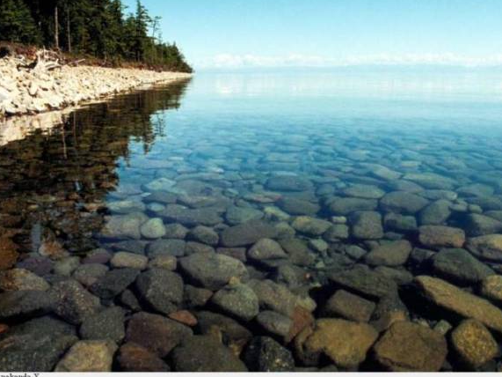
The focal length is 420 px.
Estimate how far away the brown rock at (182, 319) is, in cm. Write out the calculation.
Edges: (169, 313), (197, 324)
True span ≈ 32.3 cm
Span in pixels = √((197 − 169)² + (324 − 313)²) = 30 px
Distance = focal length × true span / span in pixels = 420 × 32.3 / 30 = 452.2 cm
